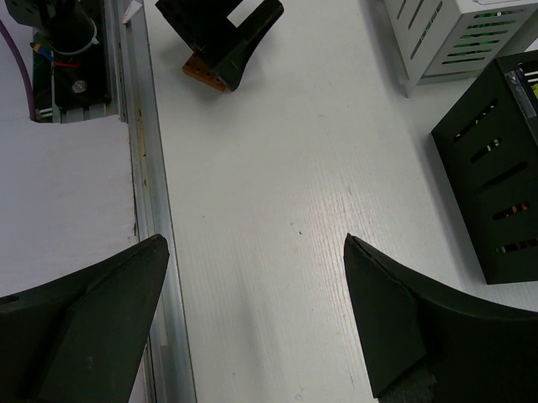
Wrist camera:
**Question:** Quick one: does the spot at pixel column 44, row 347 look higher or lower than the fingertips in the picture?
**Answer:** Lower

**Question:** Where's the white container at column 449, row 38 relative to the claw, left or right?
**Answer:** Right

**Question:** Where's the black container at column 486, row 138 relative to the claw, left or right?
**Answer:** Right

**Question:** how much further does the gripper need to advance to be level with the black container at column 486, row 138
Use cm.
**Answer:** ~16.6 cm

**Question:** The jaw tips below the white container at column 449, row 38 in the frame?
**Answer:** Yes

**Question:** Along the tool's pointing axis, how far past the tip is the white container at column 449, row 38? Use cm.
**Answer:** ~25.6 cm

